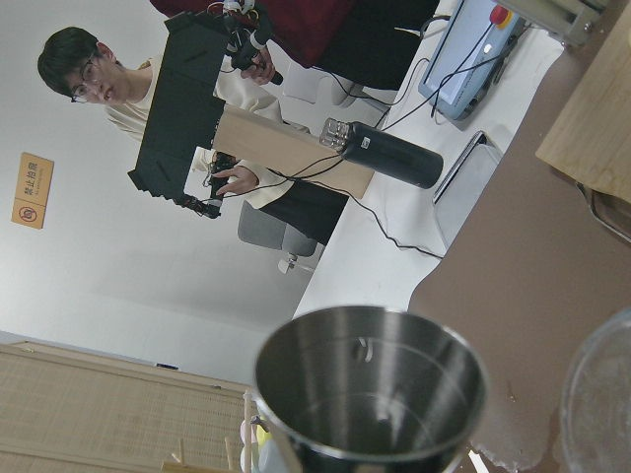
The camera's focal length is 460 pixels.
From the lens, the point at (52, 248) is about 2.42 metres away.
The camera's distance to the point at (71, 248) comes out to 2.44 metres.
Of the point at (431, 72) and the point at (550, 302), the one in front from the camera's view is the point at (550, 302).
The point at (267, 251) sits 2.64 metres from the camera.
Behind the point at (344, 226), at a greater camera distance, sits the point at (163, 278), by 1.36 metres.
The distance from the point at (267, 251) to the point at (431, 72) is 1.84 metres.
The point at (71, 248) and the point at (344, 226) are 1.84 metres apart.
